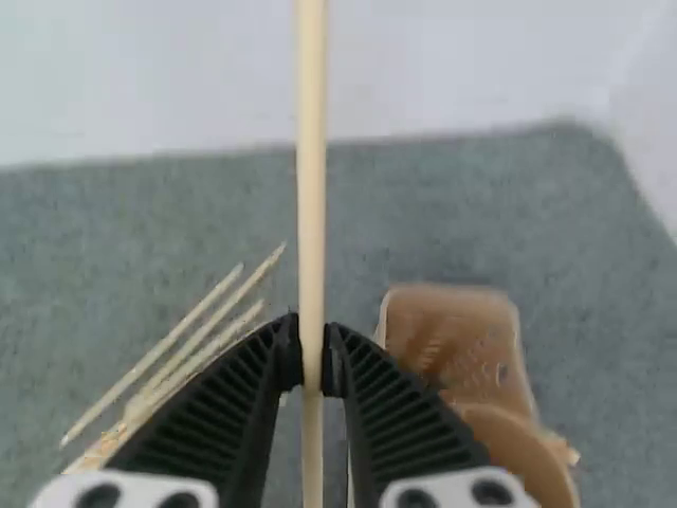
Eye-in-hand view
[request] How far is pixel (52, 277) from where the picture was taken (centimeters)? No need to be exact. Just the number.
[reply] 42
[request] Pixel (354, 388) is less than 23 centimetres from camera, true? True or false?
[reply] True.
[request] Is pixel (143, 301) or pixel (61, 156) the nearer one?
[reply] pixel (143, 301)
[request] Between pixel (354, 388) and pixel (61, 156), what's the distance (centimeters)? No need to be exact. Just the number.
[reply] 49
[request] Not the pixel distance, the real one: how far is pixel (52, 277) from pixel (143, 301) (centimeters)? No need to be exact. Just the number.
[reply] 9
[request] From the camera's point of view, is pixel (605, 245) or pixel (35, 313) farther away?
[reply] pixel (605, 245)
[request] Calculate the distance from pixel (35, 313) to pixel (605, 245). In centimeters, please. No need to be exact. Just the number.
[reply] 52
